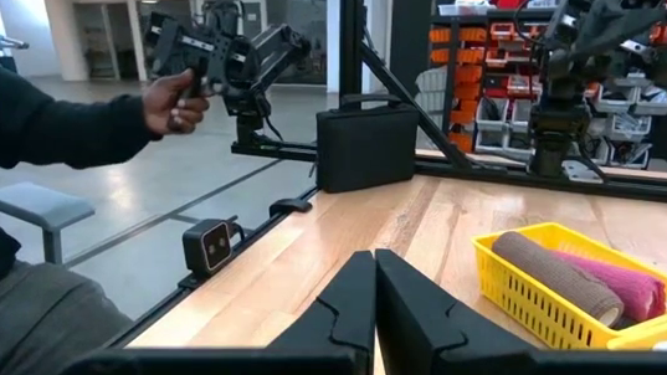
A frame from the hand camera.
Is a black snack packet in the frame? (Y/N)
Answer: N
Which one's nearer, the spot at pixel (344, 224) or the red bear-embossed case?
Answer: I can't answer that: there isn't a red bear-embossed case in the photo.
